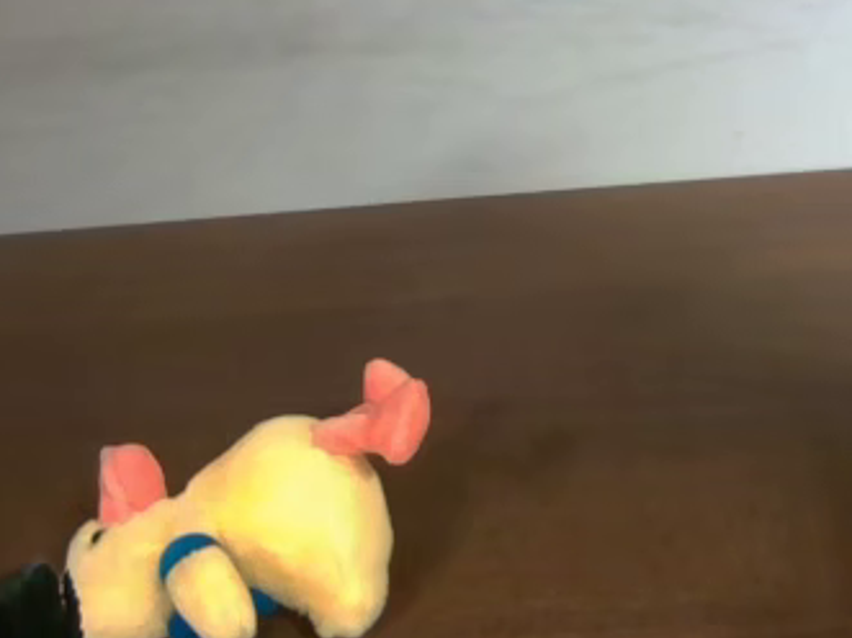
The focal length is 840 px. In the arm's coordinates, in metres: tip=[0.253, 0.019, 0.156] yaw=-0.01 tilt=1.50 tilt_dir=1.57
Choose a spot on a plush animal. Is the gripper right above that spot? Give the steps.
Plush animal: at (271, 538)
Going straight down, the gripper lands: below the image
Gap right in the image ≈ -0.082 m
Gap up in the image ≈ 0.140 m
Image right, in the arm's axes = (cos(yaw), sin(yaw)) = (cos(-0.01), sin(-0.01)) = (1.000, -0.010)
Image up, in the arm's axes = (-sin(yaw), cos(yaw)) = (0.010, 1.000)
Move = gap right × image right + gap up × image up = -0.082 × (1.000, -0.010) + 0.140 × (0.010, 1.000) = (-0.081, 0.141) m
Goal = tip + move = (0.253, 0.019) + (-0.081, 0.141) = (0.172, 0.160) m
Distance to move = √((-0.081)² + 0.141²) = 0.163 m
Lined up (within 0.02 m)? 0.163 ≥ 0.02, so no
